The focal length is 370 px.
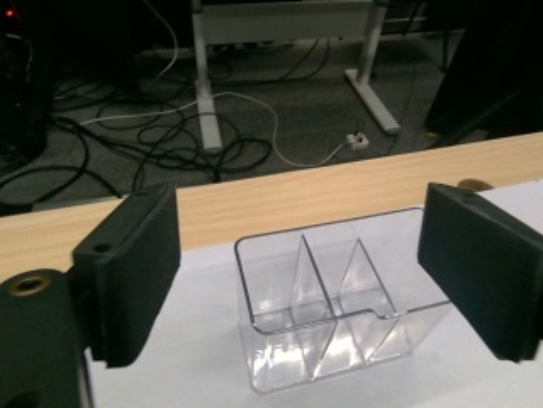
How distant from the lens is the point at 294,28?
147.4 cm

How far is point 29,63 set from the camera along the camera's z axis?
144.2cm

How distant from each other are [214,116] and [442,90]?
86.4 centimetres

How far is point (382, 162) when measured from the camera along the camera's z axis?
45.4 cm

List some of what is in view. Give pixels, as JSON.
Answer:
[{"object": "clear divided organizer", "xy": [336, 298]}]

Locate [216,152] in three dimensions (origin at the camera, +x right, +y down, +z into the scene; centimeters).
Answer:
(-20.2, -18.9, 135.5)

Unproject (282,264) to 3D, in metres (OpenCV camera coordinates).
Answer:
(0.007, 0.040, 0.248)

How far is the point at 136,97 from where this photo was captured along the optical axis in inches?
61.53

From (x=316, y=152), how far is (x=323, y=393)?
1.19 m

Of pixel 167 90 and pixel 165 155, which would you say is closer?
pixel 165 155

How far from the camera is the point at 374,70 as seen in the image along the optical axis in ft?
6.01

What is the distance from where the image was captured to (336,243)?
0.803 ft

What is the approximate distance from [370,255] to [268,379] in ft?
0.36

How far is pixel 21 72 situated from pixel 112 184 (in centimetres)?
63.6

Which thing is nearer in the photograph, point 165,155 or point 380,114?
point 165,155

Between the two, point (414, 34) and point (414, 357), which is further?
point (414, 34)

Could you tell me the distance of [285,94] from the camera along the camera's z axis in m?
1.65

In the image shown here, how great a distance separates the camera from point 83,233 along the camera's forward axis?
0.36 metres
